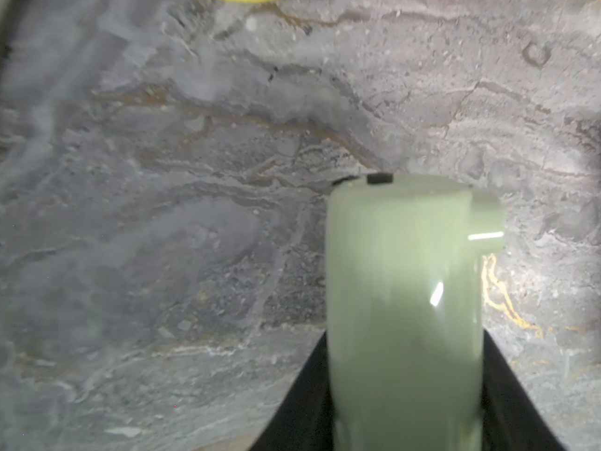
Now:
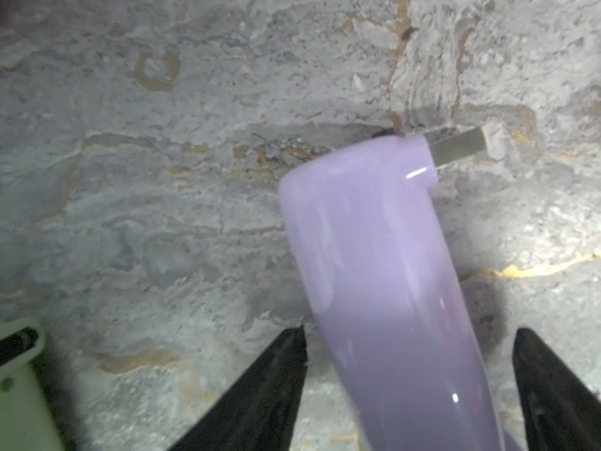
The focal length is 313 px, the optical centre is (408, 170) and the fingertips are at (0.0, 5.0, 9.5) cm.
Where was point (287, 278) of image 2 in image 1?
[571, 209]
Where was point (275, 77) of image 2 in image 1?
[599, 82]
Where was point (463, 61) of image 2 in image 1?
out of view
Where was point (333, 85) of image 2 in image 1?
out of view
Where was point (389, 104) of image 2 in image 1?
out of view
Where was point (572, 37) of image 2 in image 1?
out of view
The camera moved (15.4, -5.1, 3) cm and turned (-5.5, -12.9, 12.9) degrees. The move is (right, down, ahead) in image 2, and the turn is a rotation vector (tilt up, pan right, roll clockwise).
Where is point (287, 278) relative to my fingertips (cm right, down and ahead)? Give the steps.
In image 1: (571, 209)
Lens distortion: small
Corrected for the turn = (571, 209) rotated by (5.5, 12.9, -12.9) degrees = (676, 131)
Shift in x = 676 - 287 = 389 px
Pixels from centre = 676 - 408 = 268 px
Depth = (focal length × move right - pixels from centre × move ahead) / shift = (313 × 15.4 - 268 × 3) / 389 = (4820.2 - 804) / 389 = 4016.2 / 389 = 10.3 cm
Right of the camera ≈ -4.0 cm
Down from the camera ≈ 3.3 cm
Offset = (right, down, depth) - fingertips = (-4.0, 3.3, 10.3) - (0.0, 5.0, 9.5) = (-4.0, -1.7, 0.8) cm
Between the fingers? maybe
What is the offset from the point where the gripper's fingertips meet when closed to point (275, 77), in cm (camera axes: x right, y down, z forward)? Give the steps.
In image 1: (599, 82)
Lens distortion: small
Corrected for the turn = (599, 82) rotated by (5.5, 12.9, -12.9) degrees = (688, -31)
Shift in x = 688 - 275 = 413 px
Pixels from centre = 688 - 408 = 280 px
Depth = (focal length × move right - pixels from centre × move ahead) / shift = (313 × 15.4 - 280 × 3) / 413 = (4820.2 - 840) / 413 = 3980.2 / 413 = 9.6 cm
Right of the camera ≈ -4.1 cm
Down from the camera ≈ -2.7 cm
Offset = (right, down, depth) - fingertips = (-4.1, -2.7, 9.6) - (0.0, 5.0, 9.5) = (-4.1, -7.7, 0.1) cm
Between the fingers? no
